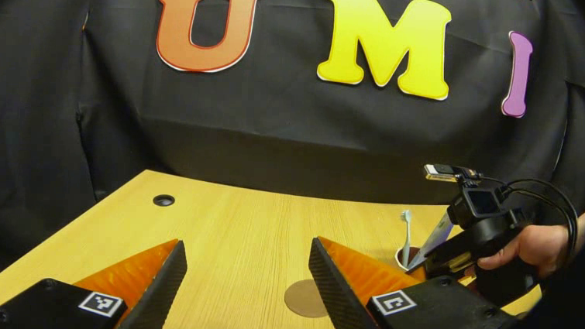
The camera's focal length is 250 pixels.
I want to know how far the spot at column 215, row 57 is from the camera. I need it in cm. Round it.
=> 53cm, roughly.
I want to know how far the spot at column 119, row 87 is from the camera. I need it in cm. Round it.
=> 51cm, roughly.
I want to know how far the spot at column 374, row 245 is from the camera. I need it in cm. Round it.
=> 51cm, roughly.
